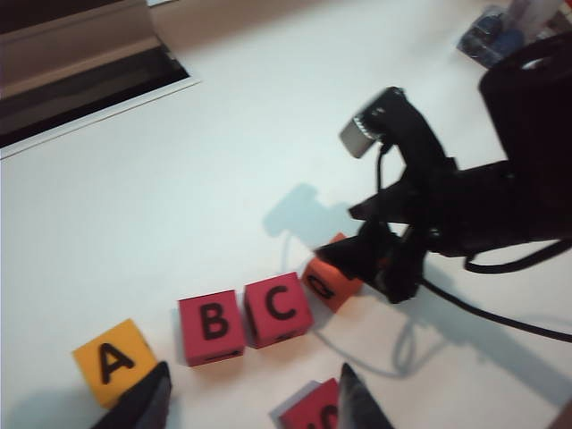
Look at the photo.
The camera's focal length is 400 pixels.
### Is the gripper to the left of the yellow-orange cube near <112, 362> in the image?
no

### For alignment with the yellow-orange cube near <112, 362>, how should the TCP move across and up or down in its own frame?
It's 13.7 cm left and 18.1 cm down in the gripper's frame.

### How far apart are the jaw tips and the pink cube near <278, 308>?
Something like 27.3 cm.

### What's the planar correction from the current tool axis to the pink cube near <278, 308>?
To center the pink cube near <278, 308> on the tool axis, the gripper moves 0.7 cm left and 17.0 cm down.

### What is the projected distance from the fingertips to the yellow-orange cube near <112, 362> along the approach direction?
That'd be 16.2 cm.

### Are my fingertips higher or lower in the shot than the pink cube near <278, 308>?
In the shot, the fingertips appear lower than the pink cube near <278, 308>.

